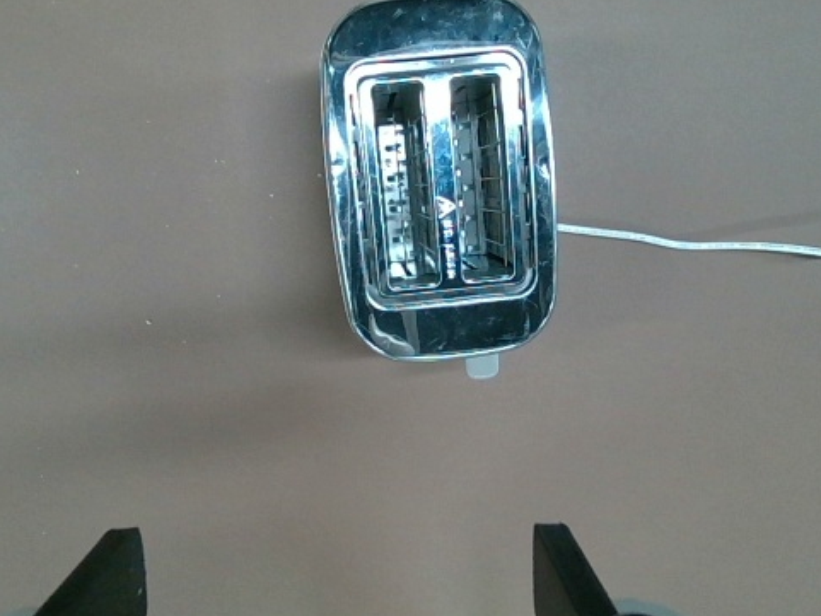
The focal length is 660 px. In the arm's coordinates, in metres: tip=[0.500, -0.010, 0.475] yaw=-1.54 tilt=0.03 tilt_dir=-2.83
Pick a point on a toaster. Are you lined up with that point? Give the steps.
Toaster: pixel (439, 200)
Spot straight below the gripper: (359, 319)
Offset right in the picture ~ 0.056 m
Offset up in the picture ~ 0.082 m
Picture right, in the arm's axes = (cos(yaw), sin(yaw)) = (cos(-1.54), sin(-1.54)) = (0.031, -1.000)
Picture up, in the arm's axes = (-sin(yaw), cos(yaw)) = (1.000, 0.031)
Move = offset right * picture right + offset up * picture up = 0.056 * (0.031, -1.000) + 0.082 * (1.000, 0.031) = (0.084, -0.053) m
Target = tip + move = (0.500, -0.010) + (0.084, -0.053) = (0.584, -0.063) m
Distance to move = sqrt(0.084**2 + (-0.053)**2) = 0.099 m
Lined up (within 0.02 m)? 0.099 >= 0.02, so no
